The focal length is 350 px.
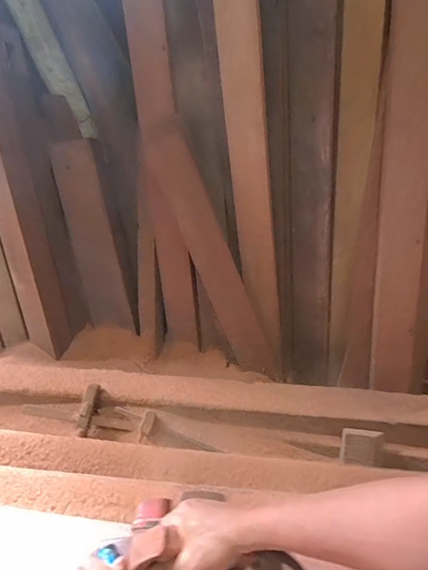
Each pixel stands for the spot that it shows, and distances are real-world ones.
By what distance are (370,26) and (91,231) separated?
0.959 metres

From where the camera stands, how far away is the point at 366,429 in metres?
0.883

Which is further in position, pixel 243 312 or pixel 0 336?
pixel 0 336

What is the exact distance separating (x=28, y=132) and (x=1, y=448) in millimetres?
859

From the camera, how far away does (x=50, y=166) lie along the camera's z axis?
1053 mm

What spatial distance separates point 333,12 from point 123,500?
109.6 cm

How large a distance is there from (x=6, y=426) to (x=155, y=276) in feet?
1.982

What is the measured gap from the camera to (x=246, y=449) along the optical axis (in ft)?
3.037

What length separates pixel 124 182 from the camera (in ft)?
4.182

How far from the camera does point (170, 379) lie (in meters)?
0.993

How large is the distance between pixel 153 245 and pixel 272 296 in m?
0.409

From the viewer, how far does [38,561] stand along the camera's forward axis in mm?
576

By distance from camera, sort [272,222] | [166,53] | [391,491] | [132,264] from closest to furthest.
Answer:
[391,491] → [166,53] → [272,222] → [132,264]

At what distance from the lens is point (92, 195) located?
3.661ft

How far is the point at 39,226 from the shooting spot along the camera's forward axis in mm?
1095

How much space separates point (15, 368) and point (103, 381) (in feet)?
0.955

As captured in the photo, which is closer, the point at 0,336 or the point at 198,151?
the point at 198,151

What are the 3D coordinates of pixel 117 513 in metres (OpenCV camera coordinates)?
(-0.176, 0.417, 0.639)

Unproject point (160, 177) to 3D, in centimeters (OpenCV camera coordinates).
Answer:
(-14.8, -29.7, 96.8)

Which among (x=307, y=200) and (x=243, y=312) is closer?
(x=307, y=200)

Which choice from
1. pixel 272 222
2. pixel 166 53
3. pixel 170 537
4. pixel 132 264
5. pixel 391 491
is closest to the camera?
pixel 391 491

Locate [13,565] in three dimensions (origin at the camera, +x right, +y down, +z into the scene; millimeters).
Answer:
(-330, 463, 577)

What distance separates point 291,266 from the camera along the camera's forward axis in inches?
41.33
